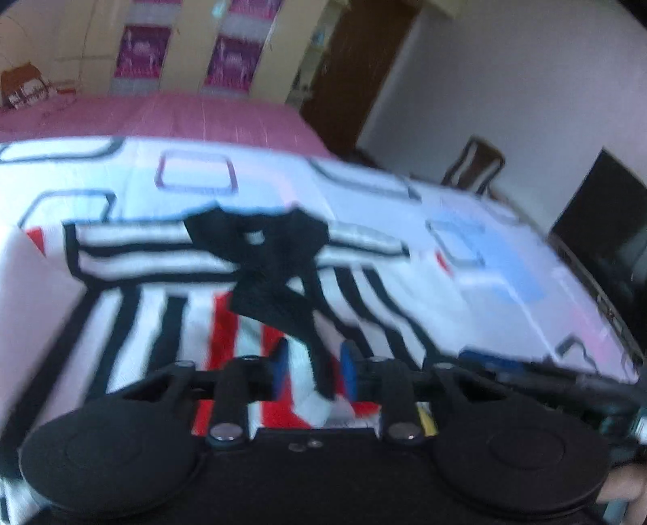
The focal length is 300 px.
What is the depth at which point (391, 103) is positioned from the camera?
2.89 meters

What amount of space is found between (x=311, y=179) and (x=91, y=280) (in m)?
0.34

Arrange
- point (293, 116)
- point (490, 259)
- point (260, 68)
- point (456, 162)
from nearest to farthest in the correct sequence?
point (490, 259)
point (293, 116)
point (260, 68)
point (456, 162)

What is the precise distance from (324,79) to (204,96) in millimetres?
1612

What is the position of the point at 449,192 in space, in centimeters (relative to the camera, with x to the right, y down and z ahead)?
(34.0, -21.0, 70.6)

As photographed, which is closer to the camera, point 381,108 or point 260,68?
point 260,68

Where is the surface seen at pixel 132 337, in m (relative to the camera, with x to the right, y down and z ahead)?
(-0.118, 0.041, 0.163)

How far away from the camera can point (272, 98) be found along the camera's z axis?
2.19 meters

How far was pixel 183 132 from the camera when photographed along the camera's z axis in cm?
97.4

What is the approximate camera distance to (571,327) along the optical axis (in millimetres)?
442

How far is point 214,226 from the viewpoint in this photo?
0.27 m

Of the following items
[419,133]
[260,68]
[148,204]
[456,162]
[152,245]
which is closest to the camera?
[152,245]

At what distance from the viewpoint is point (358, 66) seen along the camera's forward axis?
258.3 cm

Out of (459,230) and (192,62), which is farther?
(192,62)

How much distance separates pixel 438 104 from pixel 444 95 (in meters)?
0.11

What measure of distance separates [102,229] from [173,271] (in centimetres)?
8.3

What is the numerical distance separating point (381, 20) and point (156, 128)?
2.73m

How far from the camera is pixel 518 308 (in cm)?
40.1

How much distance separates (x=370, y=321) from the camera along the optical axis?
0.831 ft

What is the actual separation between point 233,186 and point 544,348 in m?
0.49

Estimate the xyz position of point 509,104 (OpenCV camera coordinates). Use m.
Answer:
(1.507, -1.333, 1.728)

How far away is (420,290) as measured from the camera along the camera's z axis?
314 millimetres

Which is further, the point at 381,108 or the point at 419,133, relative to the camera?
the point at 381,108
